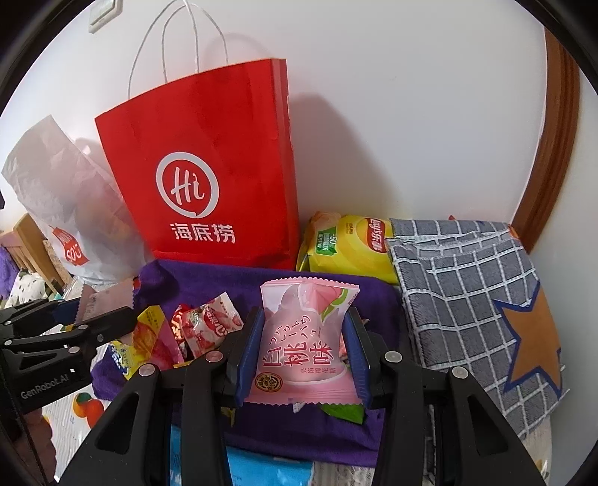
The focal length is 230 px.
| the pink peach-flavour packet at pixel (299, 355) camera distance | 9 cm |
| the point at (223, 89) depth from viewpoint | 14 cm |
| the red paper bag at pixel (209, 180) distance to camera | 21 cm |
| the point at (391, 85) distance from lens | 22 cm |
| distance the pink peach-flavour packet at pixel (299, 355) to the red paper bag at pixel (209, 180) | 19 cm |
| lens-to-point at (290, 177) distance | 25 cm |
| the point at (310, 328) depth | 10 cm |
